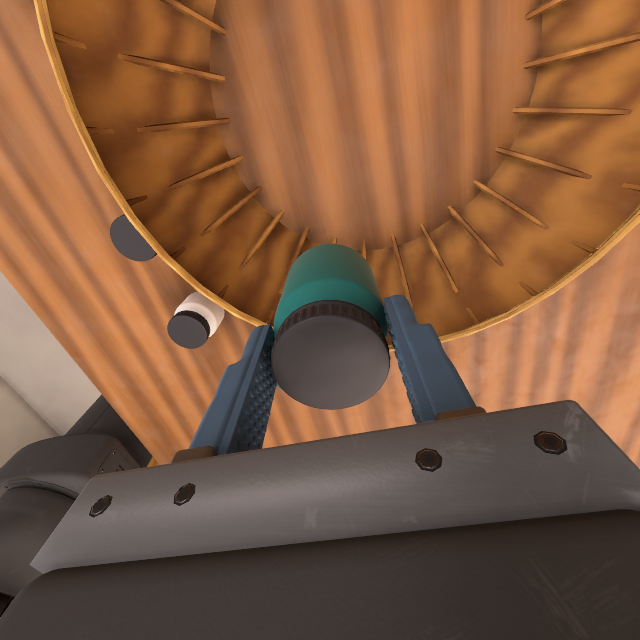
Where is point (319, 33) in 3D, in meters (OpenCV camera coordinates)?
(0.000, -0.265, 0.287)

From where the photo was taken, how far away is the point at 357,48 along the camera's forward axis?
0.292m

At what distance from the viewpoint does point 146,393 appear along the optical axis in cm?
52.2

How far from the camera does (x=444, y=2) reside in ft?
0.900

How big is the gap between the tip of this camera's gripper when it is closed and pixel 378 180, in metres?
0.257

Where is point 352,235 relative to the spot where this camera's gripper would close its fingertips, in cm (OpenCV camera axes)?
(3.4, -10.7, 22.4)

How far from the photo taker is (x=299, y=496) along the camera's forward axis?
0.058 m

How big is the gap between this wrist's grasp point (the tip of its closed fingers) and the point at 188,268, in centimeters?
19.6

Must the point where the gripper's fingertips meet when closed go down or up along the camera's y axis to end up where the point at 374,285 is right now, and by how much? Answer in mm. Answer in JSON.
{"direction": "up", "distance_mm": 21}

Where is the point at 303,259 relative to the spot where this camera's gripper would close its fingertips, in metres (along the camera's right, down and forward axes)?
(-0.014, -0.038, 0.020)

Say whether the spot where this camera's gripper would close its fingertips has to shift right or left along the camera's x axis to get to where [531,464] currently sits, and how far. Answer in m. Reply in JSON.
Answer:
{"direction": "right", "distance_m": 0.030}

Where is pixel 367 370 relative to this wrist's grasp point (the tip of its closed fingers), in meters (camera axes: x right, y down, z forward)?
(0.014, 0.017, -0.027)

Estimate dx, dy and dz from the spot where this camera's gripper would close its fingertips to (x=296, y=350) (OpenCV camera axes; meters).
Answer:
(-0.014, 0.008, -0.030)

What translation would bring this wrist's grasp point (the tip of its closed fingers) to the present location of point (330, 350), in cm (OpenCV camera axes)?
(-0.1, 0.8, -3.1)

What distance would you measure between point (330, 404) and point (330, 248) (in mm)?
87

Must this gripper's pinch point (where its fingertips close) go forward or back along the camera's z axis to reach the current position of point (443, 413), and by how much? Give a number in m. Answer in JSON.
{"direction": "back", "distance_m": 0.076}

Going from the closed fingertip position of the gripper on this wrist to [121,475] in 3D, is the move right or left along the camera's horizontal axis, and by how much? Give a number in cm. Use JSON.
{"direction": "left", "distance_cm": 5.3}

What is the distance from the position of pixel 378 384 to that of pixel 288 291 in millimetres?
58

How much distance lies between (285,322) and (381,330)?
0.040 metres

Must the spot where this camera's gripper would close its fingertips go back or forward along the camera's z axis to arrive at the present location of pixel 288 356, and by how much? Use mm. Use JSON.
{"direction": "back", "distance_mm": 29}
